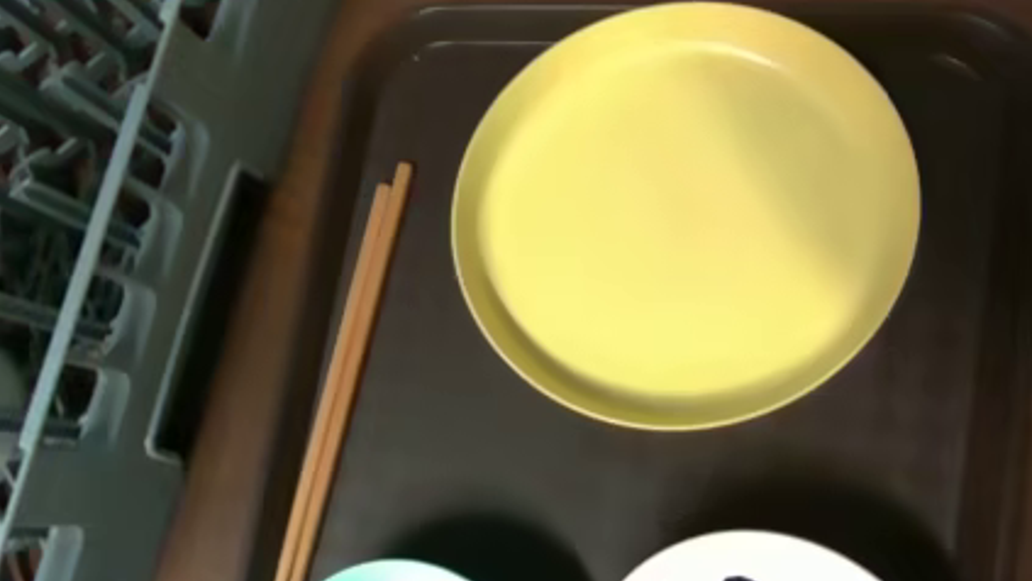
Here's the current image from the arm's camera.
[request] Exceeds 3.3 inches in width: the yellow plate at (689, 194)? True or false?
[reply] true
[request] Where along the depth axis is the yellow plate at (689, 194), counting from the camera?
[reply] 13.6 inches
[request] depth of the brown tray at (520, 494)
[reply] 13.8 inches
